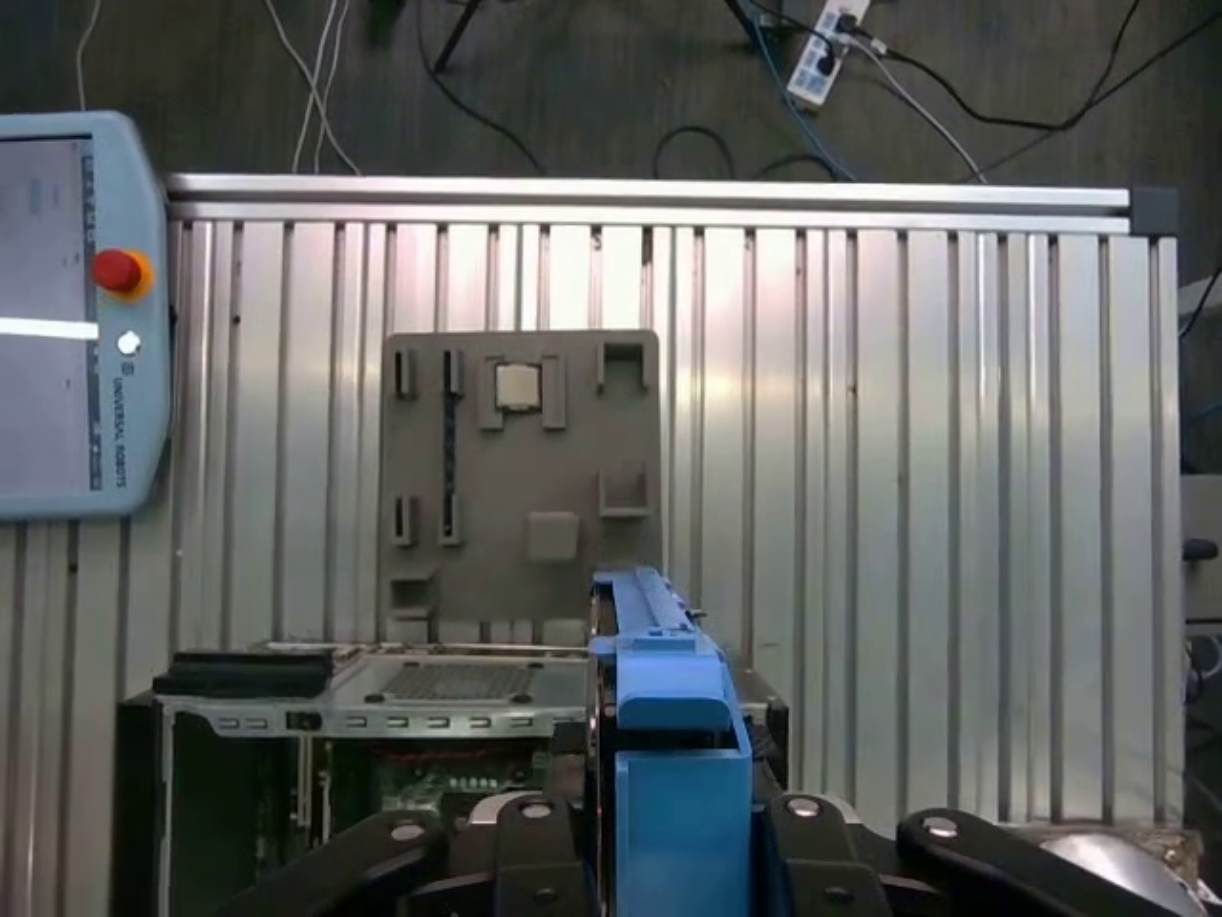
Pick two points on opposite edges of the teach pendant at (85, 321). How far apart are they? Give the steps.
Physical size ≈ 29.5 cm
Edge pixels: (85, 113), (85, 516)
Size in the image = 516 - 113 = 403 px
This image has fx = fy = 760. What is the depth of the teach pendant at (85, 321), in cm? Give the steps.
Distance = focal length * physical size / size in the image = 760 * 29.5 / 403 = 55.6 cm
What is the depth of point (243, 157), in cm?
144.8
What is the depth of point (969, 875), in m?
0.10
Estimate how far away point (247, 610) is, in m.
0.58
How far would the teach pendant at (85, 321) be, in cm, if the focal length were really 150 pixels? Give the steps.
Distance = focal length * physical size / size in the image = 150 * 29.5 / 403 = 11.0 cm
